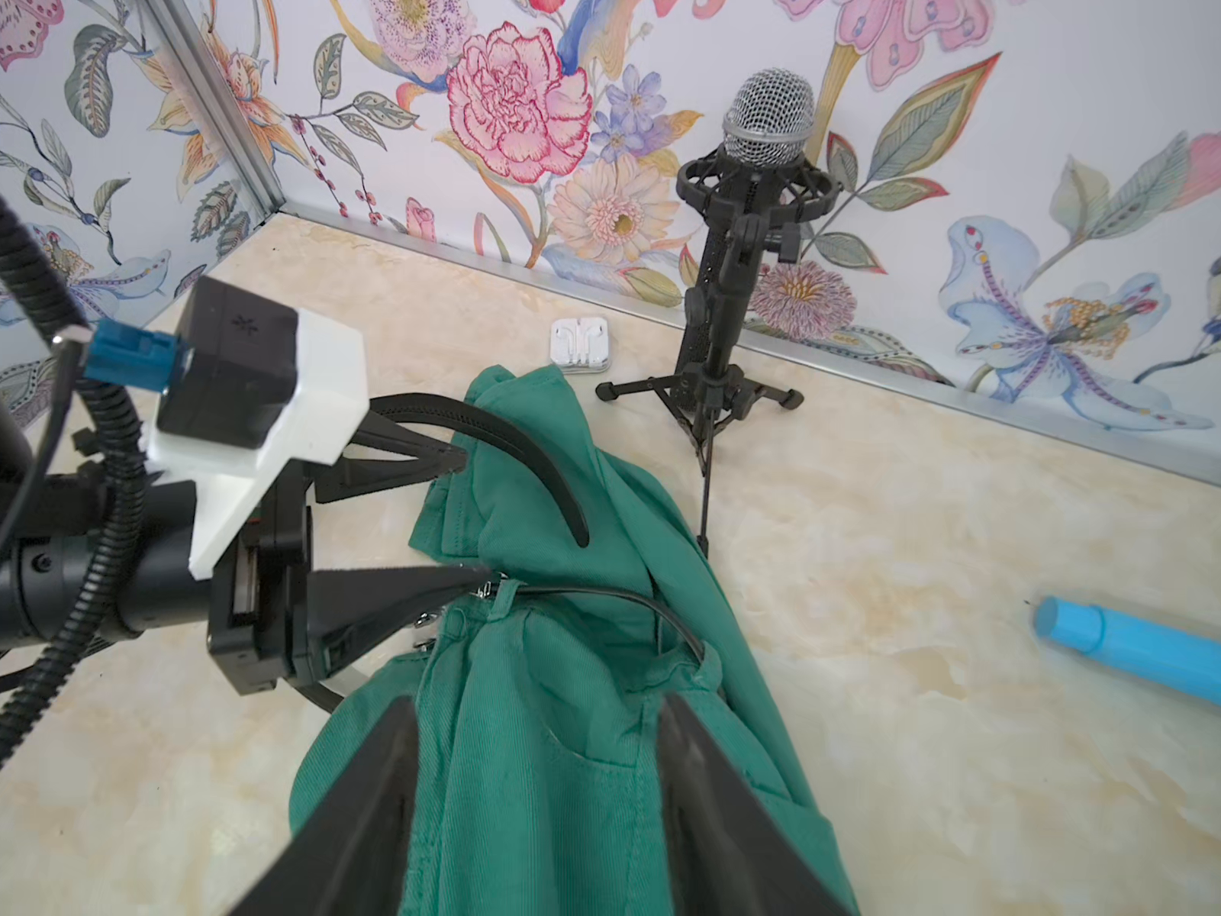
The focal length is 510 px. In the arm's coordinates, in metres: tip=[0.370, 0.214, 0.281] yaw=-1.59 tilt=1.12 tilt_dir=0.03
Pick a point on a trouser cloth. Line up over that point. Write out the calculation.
Trouser cloth: at (534, 753)
Going straight down, the gripper lands at: (579, 810)
Error right in the image ≈ -0.019 m
Error up in the image ≈ 0.020 m
Image right, in the arm's axes = (cos(yaw), sin(yaw)) = (cos(-1.59), sin(-1.59)) = (-0.019, -1.000)
Image up, in the arm's axes = (-sin(yaw), cos(yaw)) = (1.000, -0.019)
Move = error right * image right + error up * image up = -0.019 * (-0.019, -1.000) + 0.020 * (1.000, -0.019) = (0.020, 0.019) m
New position = tip + move = (0.370, 0.214) + (0.020, 0.019) = (0.390, 0.233) m
Distance to move = sqrt(0.020^2 + 0.019^2) = 0.028 m
Lined up to begin with (within 0.02 m)? 0.028 >= 0.02, so no
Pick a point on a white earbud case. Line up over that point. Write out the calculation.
White earbud case: at (580, 345)
Going straight down, the gripper lands at: (579, 810)
Error right in the image ≈ 0.013 m
Error up in the image ≈ 0.349 m
Image right, in the arm's axes = (cos(yaw), sin(yaw)) = (cos(-1.59), sin(-1.59)) = (-0.019, -1.000)
Image up, in the arm's axes = (-sin(yaw), cos(yaw)) = (1.000, -0.019)
Move = error right * image right + error up * image up = 0.013 * (-0.019, -1.000) + 0.349 * (1.000, -0.019) = (0.349, -0.020) m
New position = tip + move = (0.370, 0.214) + (0.349, -0.020) = (0.719, 0.194) m
Distance to move = sqrt(0.349^2 + (-0.020)^2) = 0.350 m
Lined up to begin with (within 0.02 m)? 0.350 >= 0.02, so no
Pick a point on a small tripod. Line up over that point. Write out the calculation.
Small tripod: at (732, 303)
Going straight down, the gripper lands at: (579, 810)
Error right in the image ≈ 0.103 m
Error up in the image ≈ 0.224 m
Image right, in the arm's axes = (cos(yaw), sin(yaw)) = (cos(-1.59), sin(-1.59)) = (-0.019, -1.000)
Image up, in the arm's axes = (-sin(yaw), cos(yaw)) = (1.000, -0.019)
Move = error right * image right + error up * image up = 0.103 * (-0.019, -1.000) + 0.224 * (1.000, -0.019) = (0.222, -0.107) m
New position = tip + move = (0.370, 0.214) + (0.222, -0.107) = (0.592, 0.107) m
Distance to move = sqrt(0.222^2 + (-0.107)^2) = 0.246 m
Lined up to begin with (within 0.02 m)? 0.246 >= 0.02, so no
